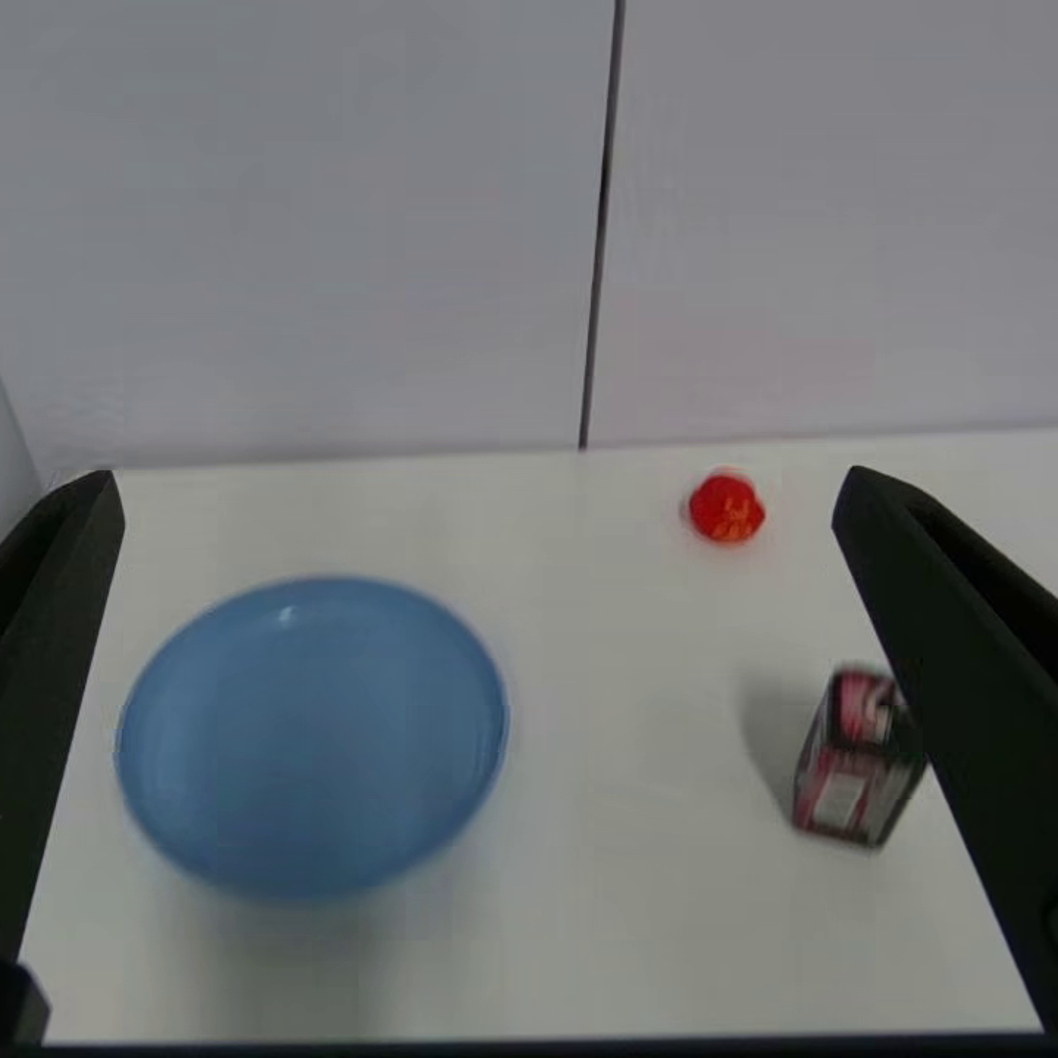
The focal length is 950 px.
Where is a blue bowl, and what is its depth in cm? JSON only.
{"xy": [318, 717], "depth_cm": 51.0}
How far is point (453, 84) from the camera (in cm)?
51.1
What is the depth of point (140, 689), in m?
0.501
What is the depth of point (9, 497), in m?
0.656
